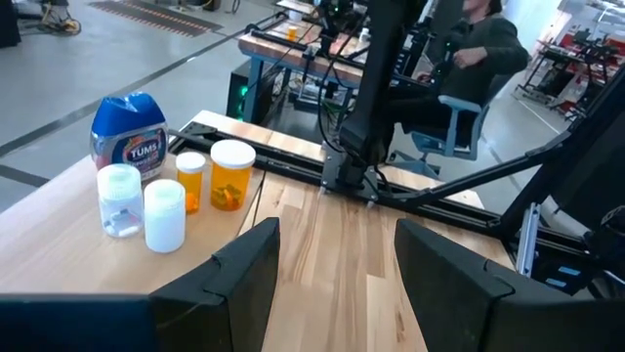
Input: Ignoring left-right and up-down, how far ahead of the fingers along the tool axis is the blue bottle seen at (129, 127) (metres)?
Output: 0.208 m
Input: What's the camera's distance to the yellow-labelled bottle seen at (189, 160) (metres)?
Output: 0.308 m
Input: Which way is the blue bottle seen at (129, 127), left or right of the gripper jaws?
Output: left
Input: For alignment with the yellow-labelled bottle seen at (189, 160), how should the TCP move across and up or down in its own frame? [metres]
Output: left: 0.132 m and down: 0.033 m
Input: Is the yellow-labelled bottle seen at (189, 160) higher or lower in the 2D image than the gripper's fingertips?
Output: higher
